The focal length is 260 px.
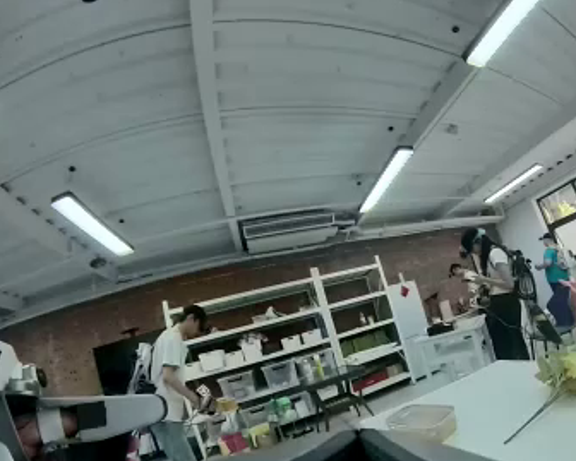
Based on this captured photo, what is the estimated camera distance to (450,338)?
1.71 metres

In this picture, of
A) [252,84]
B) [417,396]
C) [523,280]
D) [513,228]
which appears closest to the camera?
[523,280]

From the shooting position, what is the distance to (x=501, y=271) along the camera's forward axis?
60.86 inches

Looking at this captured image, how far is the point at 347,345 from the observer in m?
3.33

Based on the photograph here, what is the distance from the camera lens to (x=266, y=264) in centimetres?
418.7

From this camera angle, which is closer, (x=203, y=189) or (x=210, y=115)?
(x=210, y=115)

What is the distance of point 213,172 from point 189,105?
2.724 feet

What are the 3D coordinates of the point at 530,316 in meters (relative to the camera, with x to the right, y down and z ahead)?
(1.836, 0.554, 1.359)

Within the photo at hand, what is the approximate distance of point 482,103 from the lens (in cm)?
226.9

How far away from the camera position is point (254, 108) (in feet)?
7.21

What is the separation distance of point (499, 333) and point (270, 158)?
268.0 cm

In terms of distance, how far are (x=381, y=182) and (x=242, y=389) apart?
9.585ft

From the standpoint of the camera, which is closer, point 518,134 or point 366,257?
point 518,134

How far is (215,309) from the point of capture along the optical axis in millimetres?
3613

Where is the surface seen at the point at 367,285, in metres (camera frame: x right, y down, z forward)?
(1.283, 0.869, 4.061)

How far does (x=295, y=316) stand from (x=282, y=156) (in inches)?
76.00

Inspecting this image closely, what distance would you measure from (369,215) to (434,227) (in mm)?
1306

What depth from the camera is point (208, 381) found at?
3.05m

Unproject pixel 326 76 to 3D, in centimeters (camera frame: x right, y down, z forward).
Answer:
(24.0, -121.0, 200.7)

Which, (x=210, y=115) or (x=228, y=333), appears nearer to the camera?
(x=210, y=115)

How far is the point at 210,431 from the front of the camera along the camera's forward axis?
256.7 cm

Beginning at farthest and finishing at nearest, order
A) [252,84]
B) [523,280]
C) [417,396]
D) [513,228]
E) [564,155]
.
[513,228] > [564,155] > [417,396] > [252,84] > [523,280]

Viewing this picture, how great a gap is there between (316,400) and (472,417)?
2.22m
